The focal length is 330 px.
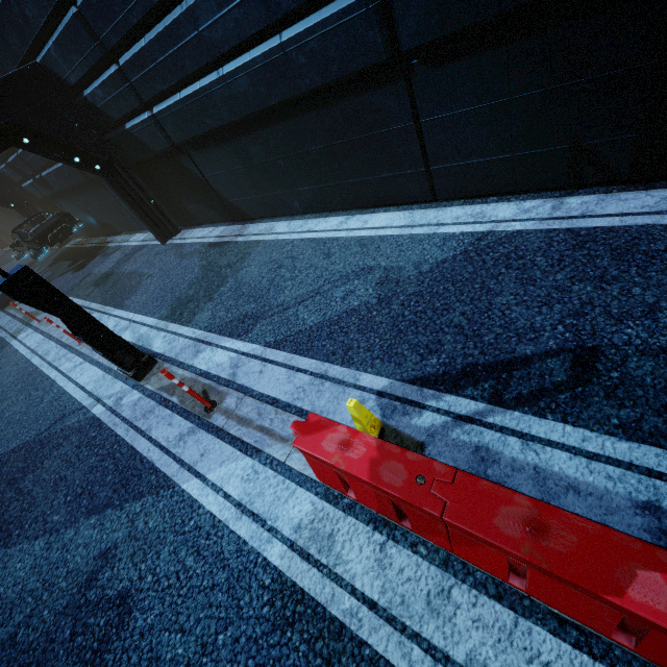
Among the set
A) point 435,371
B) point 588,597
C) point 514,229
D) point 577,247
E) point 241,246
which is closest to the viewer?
point 588,597

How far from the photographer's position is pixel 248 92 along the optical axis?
19.4 feet

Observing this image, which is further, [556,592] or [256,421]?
[256,421]

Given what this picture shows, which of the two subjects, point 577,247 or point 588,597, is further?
point 577,247

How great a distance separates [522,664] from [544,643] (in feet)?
0.65

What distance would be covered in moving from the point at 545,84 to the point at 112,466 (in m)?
7.90

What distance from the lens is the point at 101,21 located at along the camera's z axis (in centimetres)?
625

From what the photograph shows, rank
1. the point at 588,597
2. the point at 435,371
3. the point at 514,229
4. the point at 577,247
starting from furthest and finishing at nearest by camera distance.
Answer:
the point at 514,229
the point at 577,247
the point at 435,371
the point at 588,597

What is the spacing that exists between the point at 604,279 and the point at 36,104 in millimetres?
12214

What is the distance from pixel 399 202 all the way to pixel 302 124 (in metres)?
2.29

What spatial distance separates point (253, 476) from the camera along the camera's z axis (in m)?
3.95

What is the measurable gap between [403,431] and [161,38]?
7721mm

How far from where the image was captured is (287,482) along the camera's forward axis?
3752 millimetres

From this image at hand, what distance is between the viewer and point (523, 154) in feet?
15.7

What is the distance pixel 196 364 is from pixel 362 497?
4.12 meters

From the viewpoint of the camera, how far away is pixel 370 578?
282 cm

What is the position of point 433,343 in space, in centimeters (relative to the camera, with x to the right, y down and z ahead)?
(123, 12, 411)

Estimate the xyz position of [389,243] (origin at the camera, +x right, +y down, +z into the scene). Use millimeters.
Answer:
(979, -1583, 5855)

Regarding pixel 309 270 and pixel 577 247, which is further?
pixel 309 270

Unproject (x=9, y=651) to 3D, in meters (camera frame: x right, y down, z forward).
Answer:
(-3.67, 3.61, 3.78)

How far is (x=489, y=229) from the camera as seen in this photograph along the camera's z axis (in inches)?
197

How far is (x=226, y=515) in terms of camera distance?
376 centimetres

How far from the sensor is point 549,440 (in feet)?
9.63
